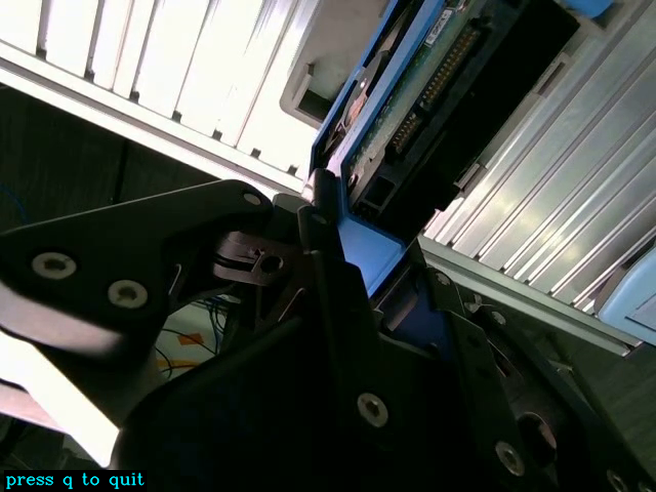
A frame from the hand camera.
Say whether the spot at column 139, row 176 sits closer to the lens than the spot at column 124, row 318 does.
no
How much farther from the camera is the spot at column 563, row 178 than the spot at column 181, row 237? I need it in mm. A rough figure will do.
approx. 331 millimeters
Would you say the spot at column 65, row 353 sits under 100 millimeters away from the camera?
yes
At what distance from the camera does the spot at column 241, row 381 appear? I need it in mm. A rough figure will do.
approx. 68 millimeters
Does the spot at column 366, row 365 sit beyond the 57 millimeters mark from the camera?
yes
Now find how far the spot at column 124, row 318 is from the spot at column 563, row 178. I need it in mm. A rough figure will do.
approx. 458 millimeters
